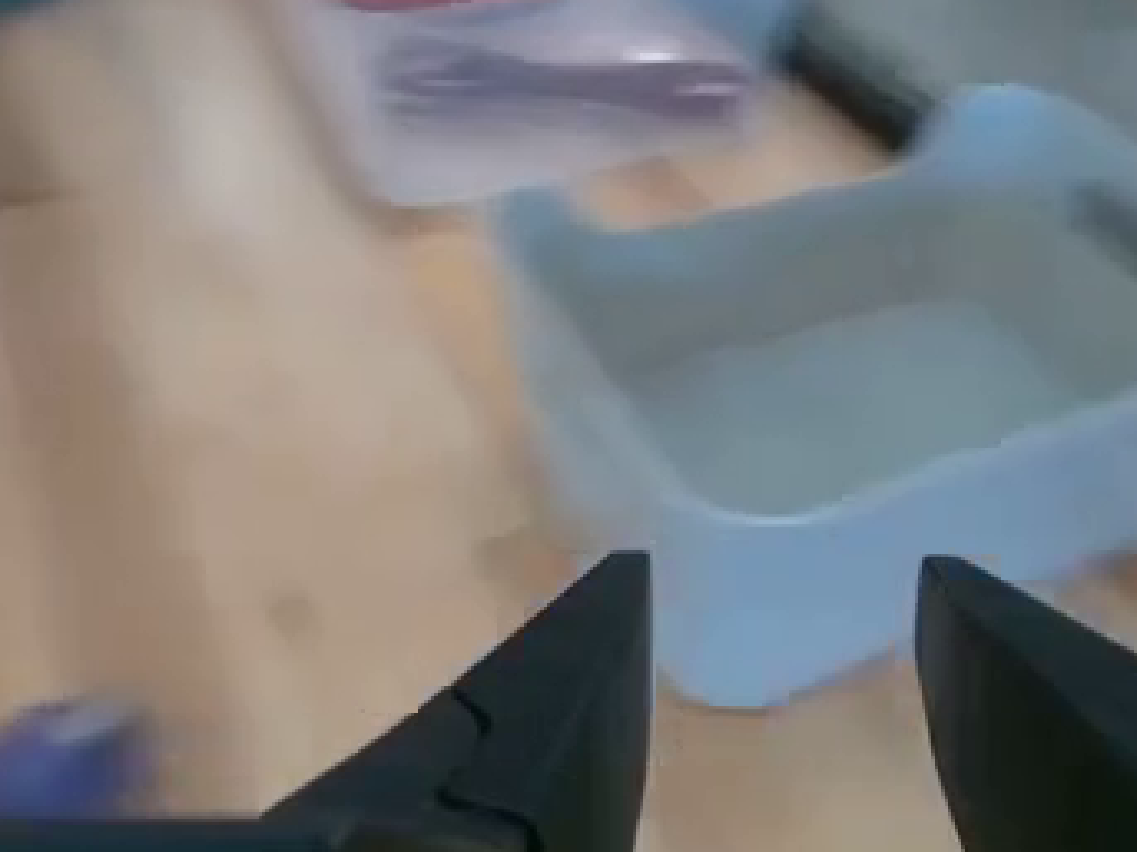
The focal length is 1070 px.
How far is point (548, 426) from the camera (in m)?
0.284
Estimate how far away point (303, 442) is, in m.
0.325
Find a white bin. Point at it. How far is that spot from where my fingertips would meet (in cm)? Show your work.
Where the fingertips would meet: pixel (788, 595), depth ≈ 10.9 cm
White bin: pixel (488, 94), depth ≈ 40.7 cm
Forward = object depth − fingertip depth = 40.7 − 10.9 = 29.8 cm
Right of the fingertips ≈ -8.5 cm
Down from the fingertips ≈ -13.9 cm
Total distance = √(forward² + right² + down²) = √(29.8² + (-8.5)² + (-13.9)²) = 34.0 cm
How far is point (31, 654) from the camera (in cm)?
26.4
